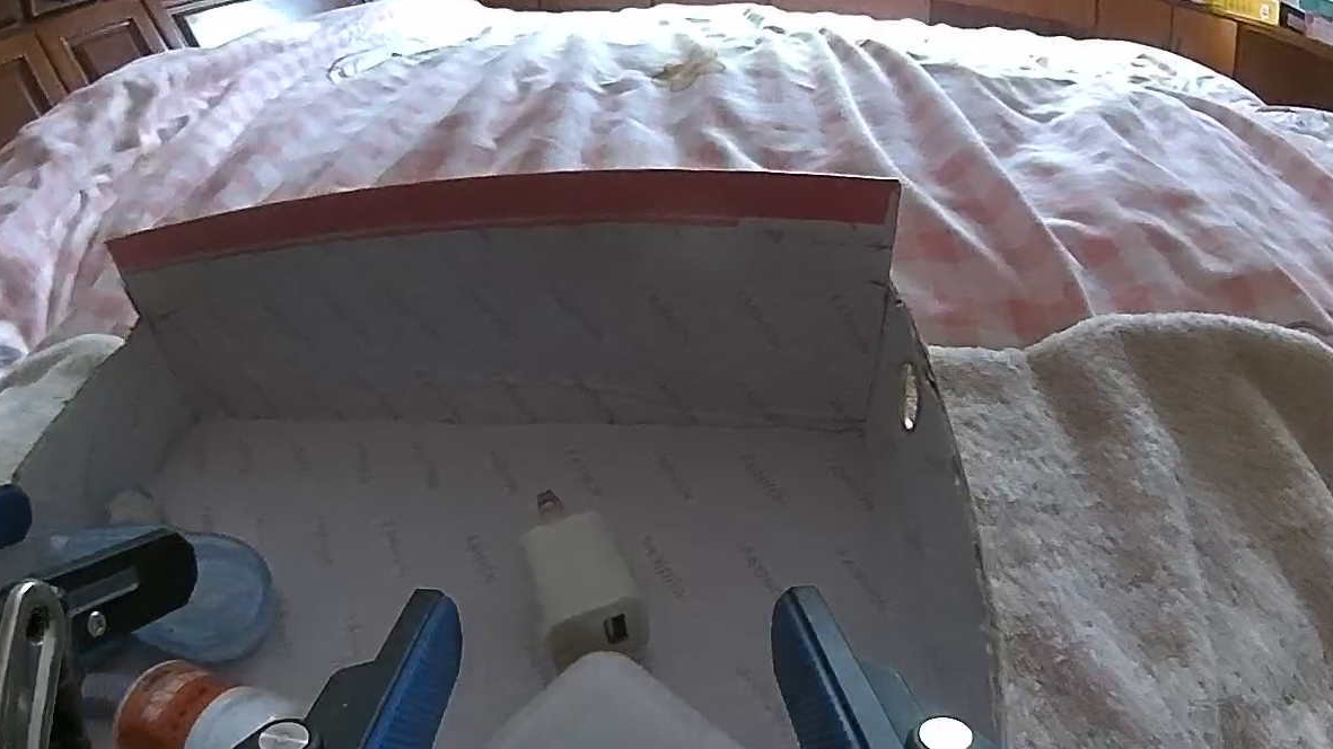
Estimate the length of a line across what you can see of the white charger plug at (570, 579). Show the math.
True span ≈ 2.2 cm
Endpoints: (534, 588), (628, 566)
Apparent span = √((628 - 534)² + (588 - 566)²) = 97 px
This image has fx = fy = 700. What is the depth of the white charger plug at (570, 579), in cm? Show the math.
Distance = focal length × true span / apparent span = 700 × 2.2 / 97 = 15.9 cm
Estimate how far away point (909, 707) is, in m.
0.079
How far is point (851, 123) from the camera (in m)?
0.352
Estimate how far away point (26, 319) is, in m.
0.406
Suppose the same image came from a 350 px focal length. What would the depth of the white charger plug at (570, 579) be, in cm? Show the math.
Distance = focal length × true span / apparent span = 350 × 2.2 / 97 = 7.9 cm
